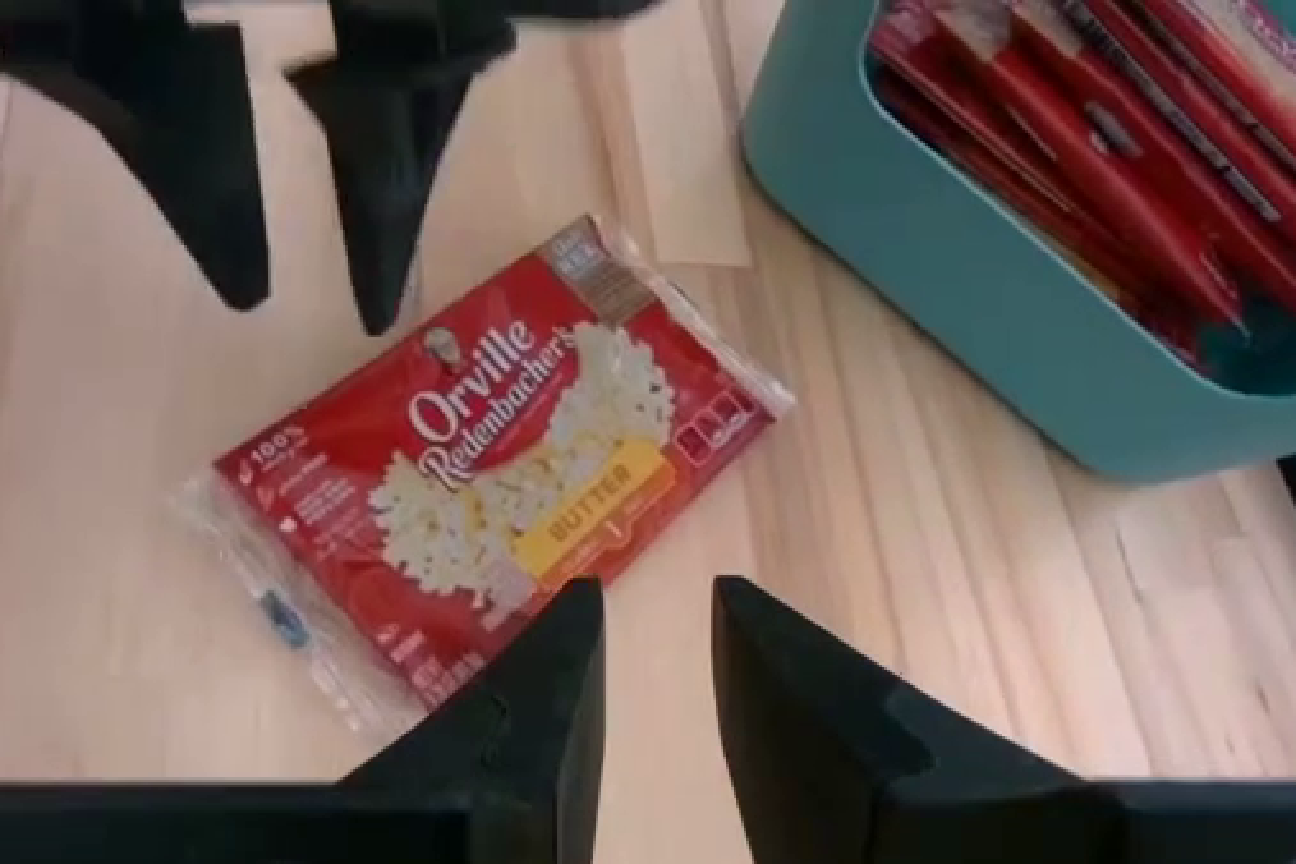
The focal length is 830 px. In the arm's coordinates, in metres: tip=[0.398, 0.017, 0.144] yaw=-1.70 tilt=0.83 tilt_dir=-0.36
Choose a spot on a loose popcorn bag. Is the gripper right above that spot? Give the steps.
Loose popcorn bag: pixel (492, 474)
Spot straight below the gripper: (496, 743)
Offset right in the image ~ -0.007 m
Offset up in the image ~ 0.084 m
Image right, in the arm's axes = (cos(yaw), sin(yaw)) = (cos(-1.70), sin(-1.70)) = (-0.129, -0.992)
Image up, in the arm's axes = (-sin(yaw), cos(yaw)) = (0.992, -0.129)
Move = offset right * image right + offset up * image up = -0.007 * (-0.129, -0.992) + 0.084 * (0.992, -0.129) = (0.084, -0.004) m
Goal = tip + move = (0.398, 0.017) + (0.084, -0.004) = (0.482, 0.013) m
Distance to move = sqrt(0.084**2 + (-0.004)**2) = 0.084 m
Lined up (within 0.02 m)? 0.084 >= 0.02, so no
